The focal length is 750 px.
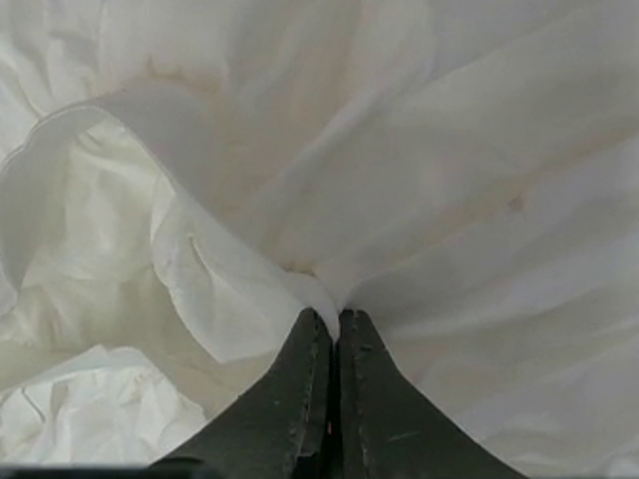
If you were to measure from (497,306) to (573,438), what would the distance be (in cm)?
4.7

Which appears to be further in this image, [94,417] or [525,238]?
[94,417]

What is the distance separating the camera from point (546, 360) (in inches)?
8.39

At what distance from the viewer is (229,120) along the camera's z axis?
230mm

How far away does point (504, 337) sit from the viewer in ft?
0.70

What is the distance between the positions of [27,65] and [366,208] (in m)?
0.13

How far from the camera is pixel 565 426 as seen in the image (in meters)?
0.21

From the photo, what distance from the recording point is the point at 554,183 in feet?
0.64

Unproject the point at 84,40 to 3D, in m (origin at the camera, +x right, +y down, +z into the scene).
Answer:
(-0.077, -0.065, 0.250)

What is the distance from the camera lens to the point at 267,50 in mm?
225

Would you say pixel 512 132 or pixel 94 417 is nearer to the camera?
pixel 512 132

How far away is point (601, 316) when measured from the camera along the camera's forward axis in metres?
0.20

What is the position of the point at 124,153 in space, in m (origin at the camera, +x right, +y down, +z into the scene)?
(-0.062, -0.027, 0.240)

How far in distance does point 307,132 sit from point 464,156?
0.158 feet

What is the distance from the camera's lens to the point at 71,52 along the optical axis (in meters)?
0.25

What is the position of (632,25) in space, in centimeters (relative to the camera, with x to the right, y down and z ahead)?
(7.8, -5.2, 18.4)

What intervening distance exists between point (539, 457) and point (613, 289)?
0.06 metres

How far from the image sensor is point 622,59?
187 mm

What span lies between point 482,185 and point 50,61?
0.498 ft

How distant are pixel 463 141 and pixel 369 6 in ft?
0.16
